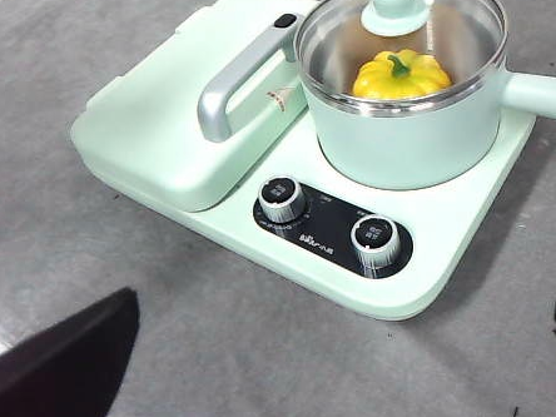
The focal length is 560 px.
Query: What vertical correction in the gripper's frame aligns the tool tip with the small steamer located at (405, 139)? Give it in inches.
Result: down 2.0
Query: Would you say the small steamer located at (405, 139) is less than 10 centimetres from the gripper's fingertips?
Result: no
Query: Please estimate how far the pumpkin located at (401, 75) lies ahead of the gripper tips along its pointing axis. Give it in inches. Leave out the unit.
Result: 13.2
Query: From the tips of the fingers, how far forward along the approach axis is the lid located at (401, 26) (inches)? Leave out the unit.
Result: 12.0
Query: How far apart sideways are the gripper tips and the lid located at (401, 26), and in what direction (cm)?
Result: right 3.9
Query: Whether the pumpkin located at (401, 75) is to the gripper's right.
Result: yes
